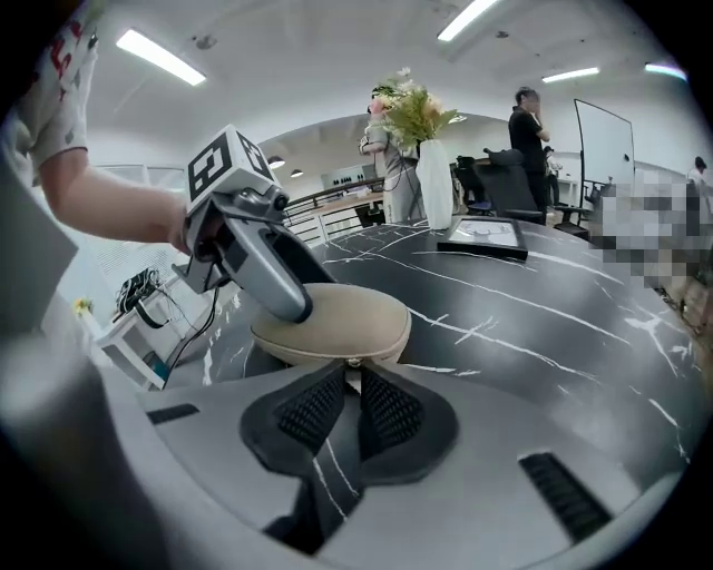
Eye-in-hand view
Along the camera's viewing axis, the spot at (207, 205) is 9.8 cm out.
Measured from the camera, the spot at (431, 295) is 19.1 cm away.
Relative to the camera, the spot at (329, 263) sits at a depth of 36.4 cm.
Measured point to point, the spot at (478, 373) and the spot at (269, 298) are 16.4 cm apart.
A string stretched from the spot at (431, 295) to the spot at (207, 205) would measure 23.9 cm.
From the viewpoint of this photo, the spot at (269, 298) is 11.0 cm away.
